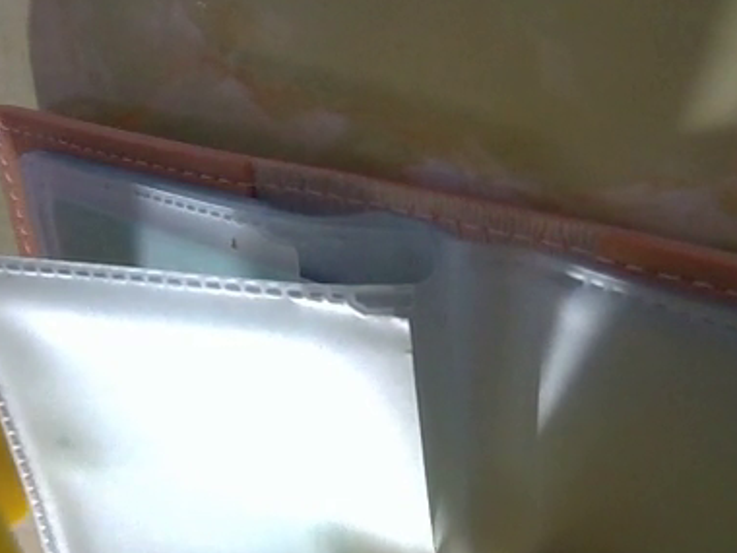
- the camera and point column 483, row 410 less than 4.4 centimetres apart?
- no
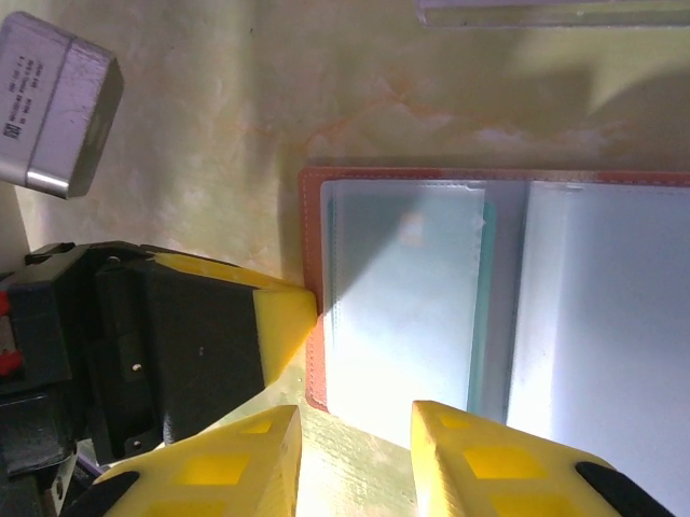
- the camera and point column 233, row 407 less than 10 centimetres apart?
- no
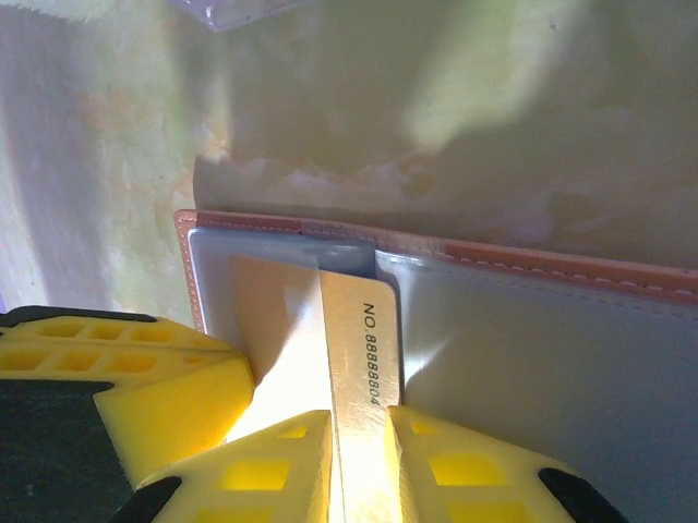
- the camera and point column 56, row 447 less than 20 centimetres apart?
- yes
